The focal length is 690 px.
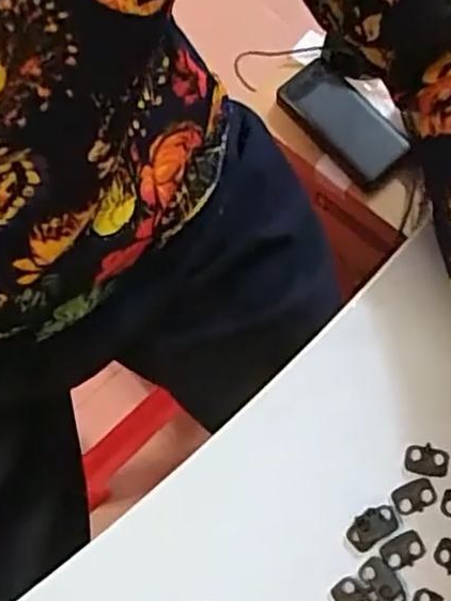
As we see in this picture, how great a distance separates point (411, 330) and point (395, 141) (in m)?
0.492

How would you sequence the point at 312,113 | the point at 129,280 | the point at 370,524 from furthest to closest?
the point at 312,113 → the point at 129,280 → the point at 370,524

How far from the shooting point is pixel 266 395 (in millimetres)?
317

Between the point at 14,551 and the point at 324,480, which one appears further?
the point at 14,551

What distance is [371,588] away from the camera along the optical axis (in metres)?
0.291

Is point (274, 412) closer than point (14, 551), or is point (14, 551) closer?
point (274, 412)

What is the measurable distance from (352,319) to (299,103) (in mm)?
520

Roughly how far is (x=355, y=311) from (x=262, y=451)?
0.078m

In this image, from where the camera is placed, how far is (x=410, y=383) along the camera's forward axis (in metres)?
0.315

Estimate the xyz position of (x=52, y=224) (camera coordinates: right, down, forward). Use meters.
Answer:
(-0.085, -0.038, 0.343)

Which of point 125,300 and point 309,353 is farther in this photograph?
point 125,300

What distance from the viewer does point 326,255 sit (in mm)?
470

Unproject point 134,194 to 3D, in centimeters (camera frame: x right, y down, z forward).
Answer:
(-5.4, -6.3, 41.2)

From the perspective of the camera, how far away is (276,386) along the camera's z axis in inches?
12.49

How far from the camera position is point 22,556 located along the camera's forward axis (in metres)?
0.484

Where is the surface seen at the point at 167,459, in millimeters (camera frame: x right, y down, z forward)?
(-84, 232, 1009)

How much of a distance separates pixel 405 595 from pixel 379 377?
9.4 centimetres

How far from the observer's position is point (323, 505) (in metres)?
0.303

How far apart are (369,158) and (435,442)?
509 mm

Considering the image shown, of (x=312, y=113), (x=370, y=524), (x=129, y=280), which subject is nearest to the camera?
(x=370, y=524)

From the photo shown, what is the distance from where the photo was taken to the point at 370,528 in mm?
294

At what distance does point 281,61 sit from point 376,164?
0.586 feet

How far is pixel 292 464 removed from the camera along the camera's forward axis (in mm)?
308
